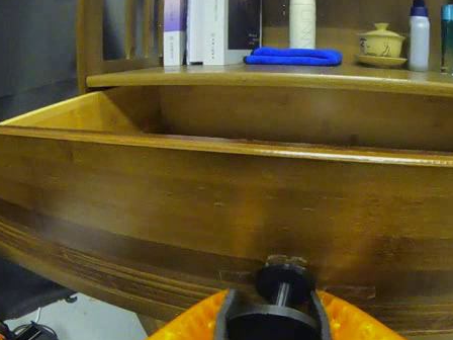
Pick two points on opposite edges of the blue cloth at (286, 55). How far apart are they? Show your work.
Real size ≈ 14.0 cm
Edges: (249, 55), (341, 57)
Size in pixels = √((341 - 249)² + (57 - 55)²) = 92 px
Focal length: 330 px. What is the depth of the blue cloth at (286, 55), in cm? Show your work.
Depth = focal length · real size / size in pixels = 330 · 14.0 / 92 = 50.2 cm
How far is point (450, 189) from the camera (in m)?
0.119
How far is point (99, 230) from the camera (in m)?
0.157
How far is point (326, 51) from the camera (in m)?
0.491
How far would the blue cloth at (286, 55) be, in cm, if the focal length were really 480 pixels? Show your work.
Depth = focal length · real size / size in pixels = 480 · 14.0 / 92 = 73.0 cm
